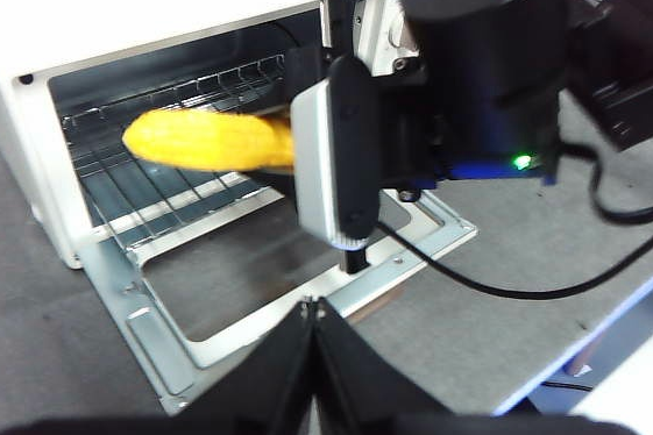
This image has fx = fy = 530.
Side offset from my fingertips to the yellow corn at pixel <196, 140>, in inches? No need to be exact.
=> 2 in to the left
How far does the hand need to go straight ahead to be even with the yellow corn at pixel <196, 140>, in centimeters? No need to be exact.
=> 15 cm
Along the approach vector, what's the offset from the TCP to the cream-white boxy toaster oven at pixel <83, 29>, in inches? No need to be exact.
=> 9 in
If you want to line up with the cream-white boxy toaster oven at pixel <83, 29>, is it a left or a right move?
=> left
